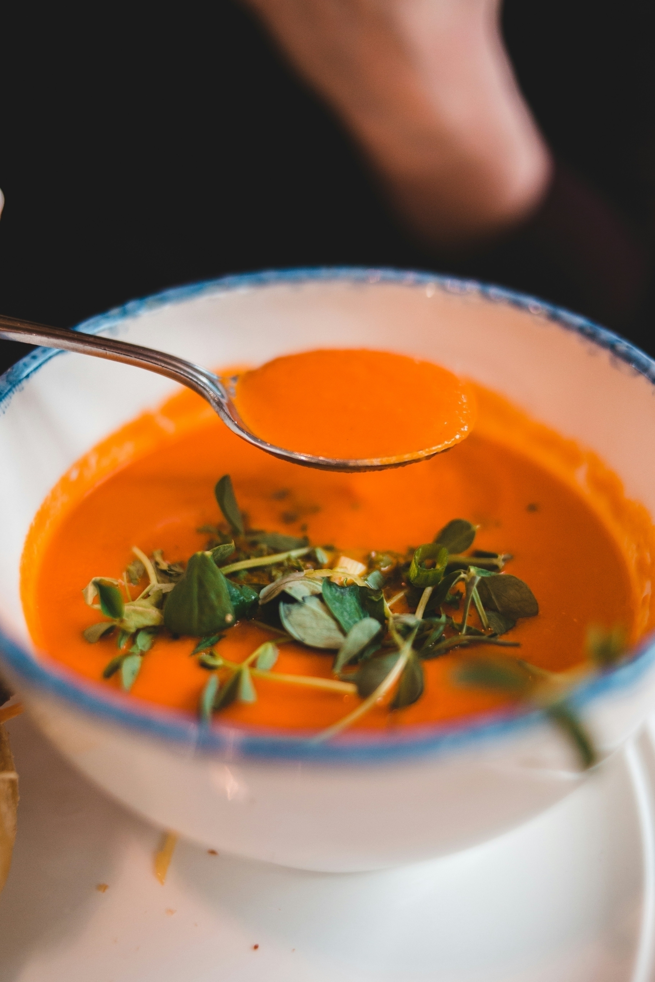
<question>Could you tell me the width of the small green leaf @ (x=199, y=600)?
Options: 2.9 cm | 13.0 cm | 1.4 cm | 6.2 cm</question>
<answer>1.4 cm</answer>
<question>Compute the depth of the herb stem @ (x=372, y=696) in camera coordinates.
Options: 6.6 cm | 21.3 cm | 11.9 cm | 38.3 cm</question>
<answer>21.3 cm</answer>
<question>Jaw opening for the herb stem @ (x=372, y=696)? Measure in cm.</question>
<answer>0.2 cm</answer>
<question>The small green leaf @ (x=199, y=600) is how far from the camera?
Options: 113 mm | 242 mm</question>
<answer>242 mm</answer>
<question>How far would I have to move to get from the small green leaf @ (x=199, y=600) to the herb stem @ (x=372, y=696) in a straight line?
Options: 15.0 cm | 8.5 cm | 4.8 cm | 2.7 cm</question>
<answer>4.8 cm</answer>
